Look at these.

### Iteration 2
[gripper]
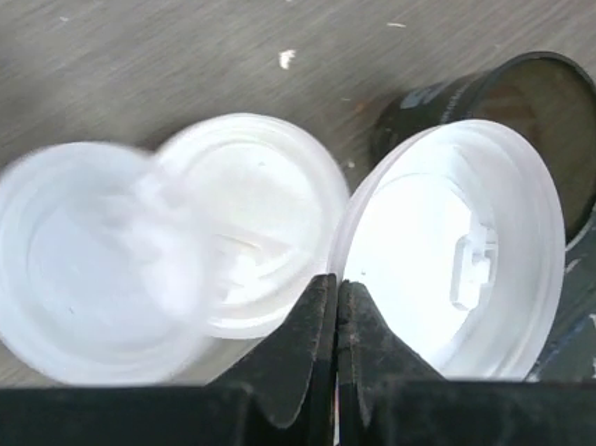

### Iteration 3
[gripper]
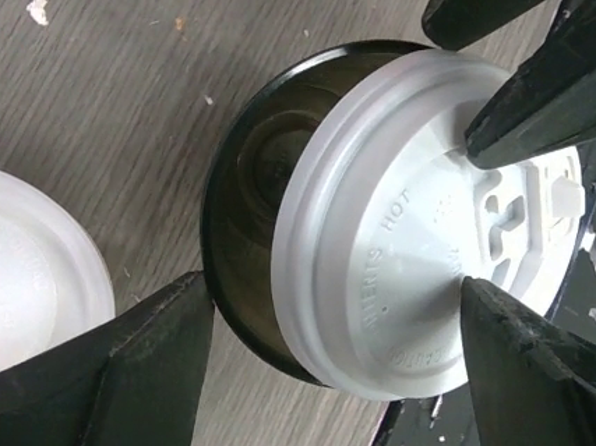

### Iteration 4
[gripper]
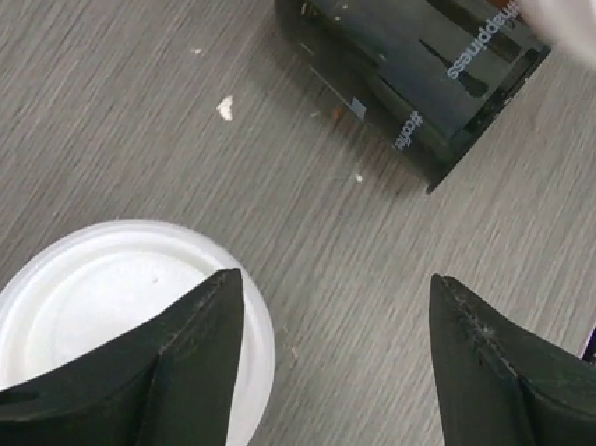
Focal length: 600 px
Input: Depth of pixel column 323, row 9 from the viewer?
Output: 20.8 cm
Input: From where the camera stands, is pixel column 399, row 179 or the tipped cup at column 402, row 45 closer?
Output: the tipped cup at column 402, row 45
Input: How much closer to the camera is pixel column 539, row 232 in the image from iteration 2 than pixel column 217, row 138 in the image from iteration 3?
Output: 4.8 cm
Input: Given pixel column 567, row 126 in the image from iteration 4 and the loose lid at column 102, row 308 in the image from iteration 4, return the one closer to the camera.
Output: the loose lid at column 102, row 308 in the image from iteration 4
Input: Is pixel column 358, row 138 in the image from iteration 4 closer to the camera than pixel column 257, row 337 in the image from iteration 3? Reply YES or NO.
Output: NO
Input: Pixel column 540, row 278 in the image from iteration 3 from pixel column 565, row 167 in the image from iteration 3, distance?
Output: 3.0 cm
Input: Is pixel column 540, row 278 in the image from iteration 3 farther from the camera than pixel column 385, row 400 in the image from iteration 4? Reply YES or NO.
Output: NO
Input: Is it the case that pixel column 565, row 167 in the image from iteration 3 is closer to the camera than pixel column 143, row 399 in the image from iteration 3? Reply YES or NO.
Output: NO
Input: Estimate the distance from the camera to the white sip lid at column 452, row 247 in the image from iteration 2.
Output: 17.8 cm
